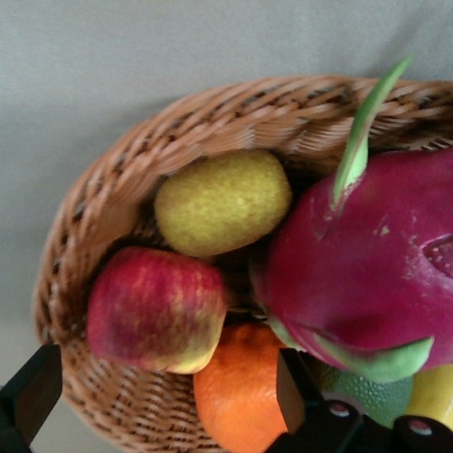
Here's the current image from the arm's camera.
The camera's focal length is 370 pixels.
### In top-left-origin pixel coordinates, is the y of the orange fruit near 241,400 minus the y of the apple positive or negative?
positive

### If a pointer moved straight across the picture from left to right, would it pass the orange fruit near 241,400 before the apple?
no

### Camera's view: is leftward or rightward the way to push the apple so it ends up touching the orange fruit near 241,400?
rightward

